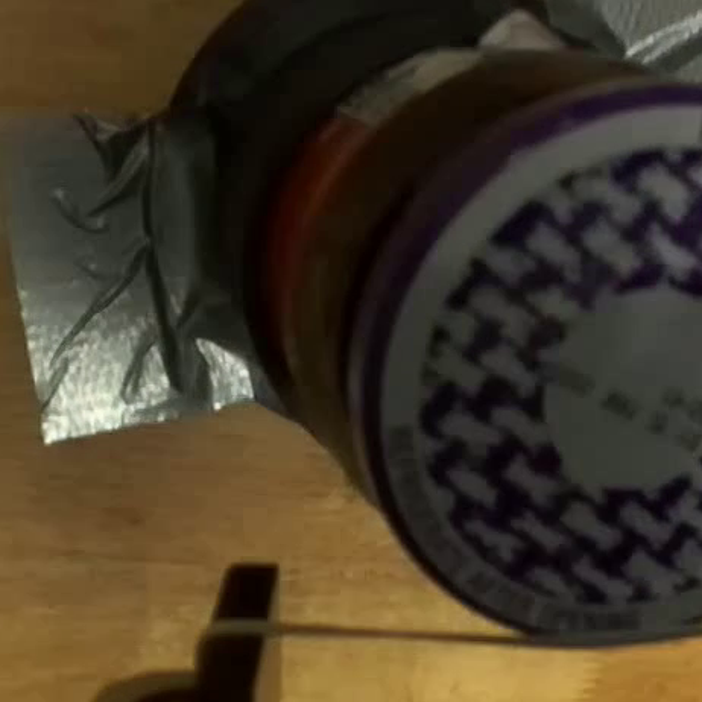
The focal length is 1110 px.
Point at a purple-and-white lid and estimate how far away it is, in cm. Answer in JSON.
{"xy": [631, 319], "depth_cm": 12.1}
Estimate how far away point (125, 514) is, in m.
0.271
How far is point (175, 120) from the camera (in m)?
0.236
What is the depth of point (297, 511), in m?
0.279
